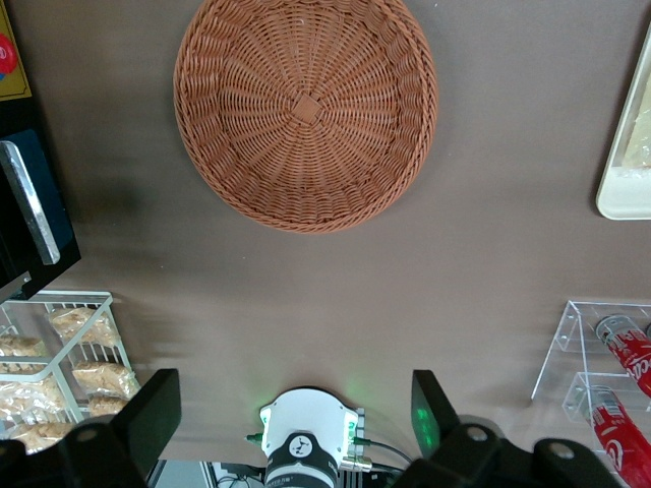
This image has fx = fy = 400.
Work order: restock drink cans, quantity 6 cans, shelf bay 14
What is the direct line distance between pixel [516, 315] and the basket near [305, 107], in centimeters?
about 44.7 centimeters
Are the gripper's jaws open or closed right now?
Open
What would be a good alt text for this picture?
A robot gripper's view of a gray surface with a round woven basket, wrapped food in a white basket and red cans in a clear holder.
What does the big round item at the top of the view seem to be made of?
It seems to be made of woven wicker.
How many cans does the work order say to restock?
6 cans
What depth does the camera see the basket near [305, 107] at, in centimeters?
about 47.1 centimeters
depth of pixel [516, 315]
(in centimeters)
about 61.6 centimeters
